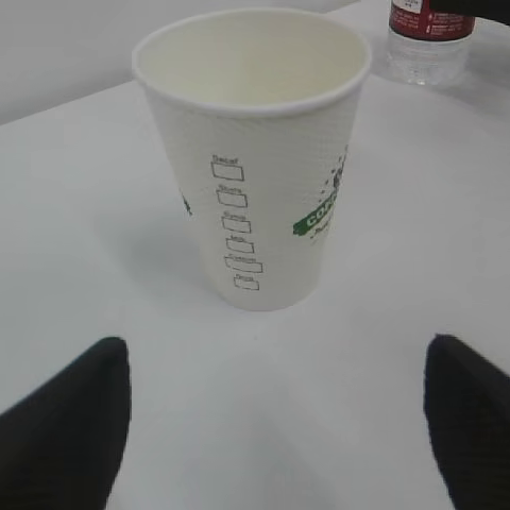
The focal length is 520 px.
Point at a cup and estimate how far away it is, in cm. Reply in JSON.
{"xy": [258, 159], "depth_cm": 17.9}
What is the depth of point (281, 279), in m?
0.237
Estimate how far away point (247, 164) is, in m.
0.181
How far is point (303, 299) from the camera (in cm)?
26.0
